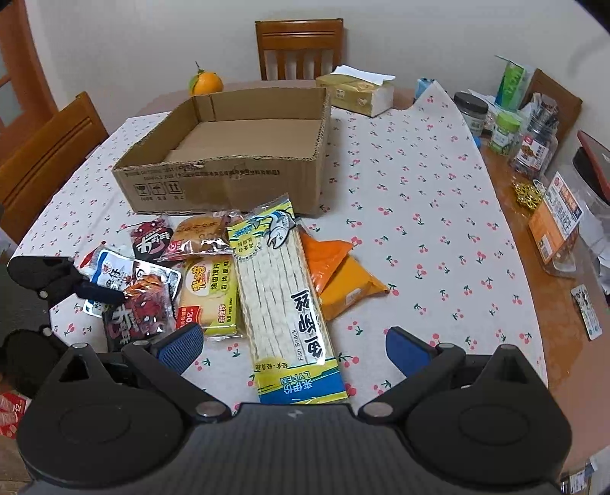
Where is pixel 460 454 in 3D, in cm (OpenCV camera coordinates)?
(3.1, 3.6, 3.7)

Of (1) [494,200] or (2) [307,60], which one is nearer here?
(1) [494,200]

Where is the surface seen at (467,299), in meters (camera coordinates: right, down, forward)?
(0.171, 0.038, 0.242)

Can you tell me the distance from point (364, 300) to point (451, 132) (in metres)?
0.369

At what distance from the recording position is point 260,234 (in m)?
0.247

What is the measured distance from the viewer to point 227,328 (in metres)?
0.222

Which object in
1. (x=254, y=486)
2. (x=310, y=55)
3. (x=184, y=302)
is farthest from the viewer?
(x=310, y=55)

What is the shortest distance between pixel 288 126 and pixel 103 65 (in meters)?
1.599

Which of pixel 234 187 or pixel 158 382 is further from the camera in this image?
pixel 234 187

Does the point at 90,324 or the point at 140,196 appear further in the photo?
the point at 140,196

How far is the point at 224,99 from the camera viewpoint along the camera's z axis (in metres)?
0.434

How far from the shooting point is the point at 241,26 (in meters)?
0.956

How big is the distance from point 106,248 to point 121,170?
0.094m

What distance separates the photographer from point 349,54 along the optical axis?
1.027 meters

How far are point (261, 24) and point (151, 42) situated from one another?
62.0 centimetres

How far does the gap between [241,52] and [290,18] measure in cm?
29.3

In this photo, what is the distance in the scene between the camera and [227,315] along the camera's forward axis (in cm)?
22.7

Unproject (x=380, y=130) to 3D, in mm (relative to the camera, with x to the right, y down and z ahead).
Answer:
(148, -227, 438)

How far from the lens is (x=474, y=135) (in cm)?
41.7

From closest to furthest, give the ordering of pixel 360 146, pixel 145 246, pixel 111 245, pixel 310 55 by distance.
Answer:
pixel 145 246 < pixel 111 245 < pixel 360 146 < pixel 310 55

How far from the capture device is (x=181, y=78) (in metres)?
1.190

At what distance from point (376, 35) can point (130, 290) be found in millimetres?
1341

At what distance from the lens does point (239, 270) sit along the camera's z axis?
0.804 feet
